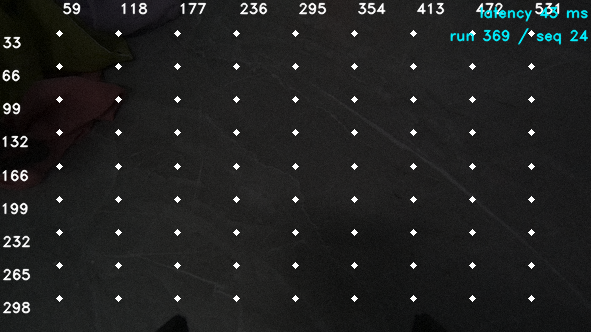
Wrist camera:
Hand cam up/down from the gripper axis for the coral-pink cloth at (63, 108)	Up.
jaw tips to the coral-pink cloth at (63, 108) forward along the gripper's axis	7.9 inches.
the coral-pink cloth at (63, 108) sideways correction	9.9 inches to the left.
